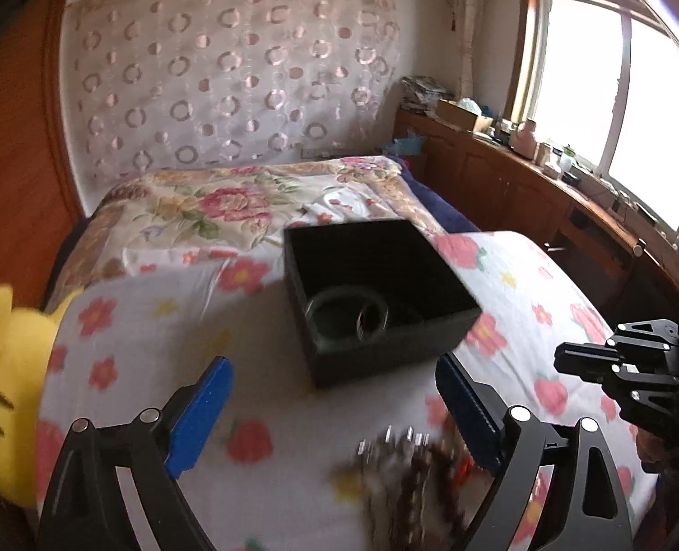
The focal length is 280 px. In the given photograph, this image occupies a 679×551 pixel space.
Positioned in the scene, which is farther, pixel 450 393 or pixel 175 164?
pixel 175 164

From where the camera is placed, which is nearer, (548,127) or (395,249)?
(395,249)

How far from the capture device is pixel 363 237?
261mm

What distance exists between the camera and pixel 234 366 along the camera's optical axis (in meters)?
0.194

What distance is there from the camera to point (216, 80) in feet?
4.326

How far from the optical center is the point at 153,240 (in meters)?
0.700

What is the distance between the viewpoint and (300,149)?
74.66 inches

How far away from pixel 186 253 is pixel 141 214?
1.303 feet

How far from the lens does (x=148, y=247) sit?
26.13 inches

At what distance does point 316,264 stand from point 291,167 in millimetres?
1066

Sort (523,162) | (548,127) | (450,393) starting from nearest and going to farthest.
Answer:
1. (450,393)
2. (523,162)
3. (548,127)

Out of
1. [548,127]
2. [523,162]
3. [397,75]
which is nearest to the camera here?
[523,162]

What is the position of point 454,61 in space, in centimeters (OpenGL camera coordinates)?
(88.7, 164.2, -151.5)

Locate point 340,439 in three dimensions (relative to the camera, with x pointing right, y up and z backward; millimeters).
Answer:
(1, -109, -162)

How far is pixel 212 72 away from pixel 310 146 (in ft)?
3.016

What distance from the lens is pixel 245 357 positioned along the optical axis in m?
0.202

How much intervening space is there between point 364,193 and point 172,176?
0.839m

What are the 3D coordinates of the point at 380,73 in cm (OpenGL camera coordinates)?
(31.0, 149.3, -163.4)

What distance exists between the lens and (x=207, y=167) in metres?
1.695

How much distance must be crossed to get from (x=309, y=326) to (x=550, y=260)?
0.427 m

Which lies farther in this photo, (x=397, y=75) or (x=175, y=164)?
(x=397, y=75)

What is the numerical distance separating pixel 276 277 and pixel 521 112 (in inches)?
82.57

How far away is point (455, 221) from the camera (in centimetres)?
98.4
